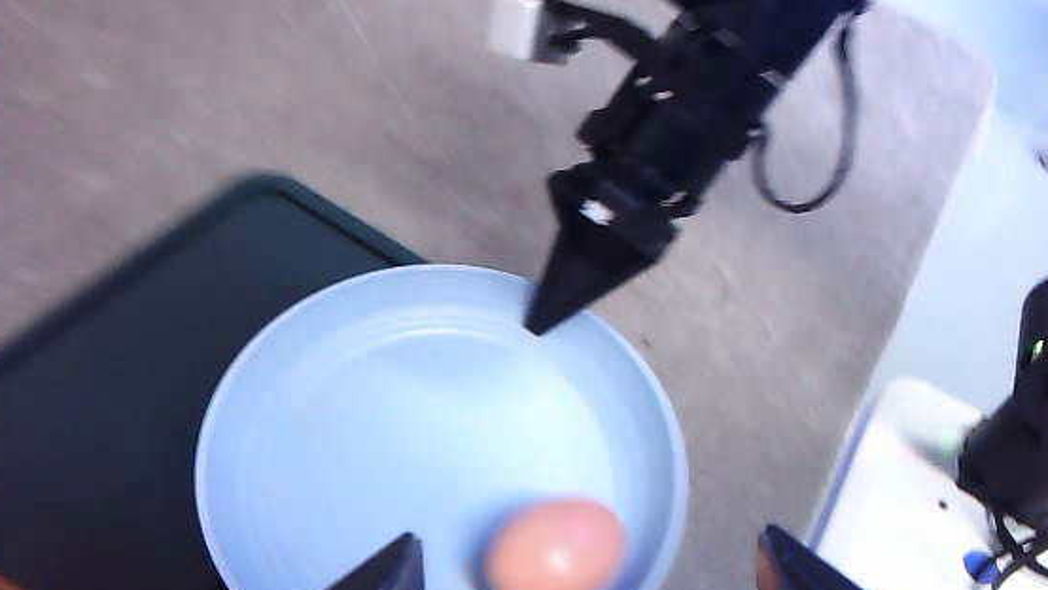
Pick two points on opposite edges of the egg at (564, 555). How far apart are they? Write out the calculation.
Real span ≈ 5.7 cm
Edges: (485, 555), (623, 555)
Span in the image = 623 − 485 = 138 px
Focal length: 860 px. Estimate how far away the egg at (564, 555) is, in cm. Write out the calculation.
Distance from the camera = focal length × real span ÷ span in the image = 860 × 5.7 ÷ 138 = 35.5 cm
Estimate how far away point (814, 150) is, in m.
0.685
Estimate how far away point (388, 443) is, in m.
0.384
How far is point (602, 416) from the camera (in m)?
0.409
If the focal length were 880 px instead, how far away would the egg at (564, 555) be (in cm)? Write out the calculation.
Distance from the camera = focal length × real span ÷ span in the image = 880 × 5.7 ÷ 138 = 36.3 cm
